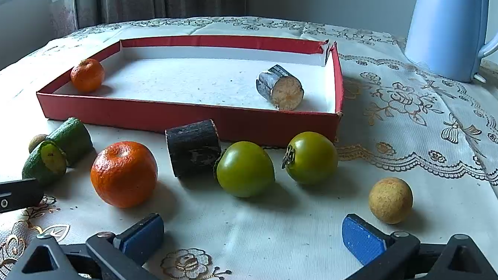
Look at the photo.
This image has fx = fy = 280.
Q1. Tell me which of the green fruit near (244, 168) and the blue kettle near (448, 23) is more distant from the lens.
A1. The blue kettle.

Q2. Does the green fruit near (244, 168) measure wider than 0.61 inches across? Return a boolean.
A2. True

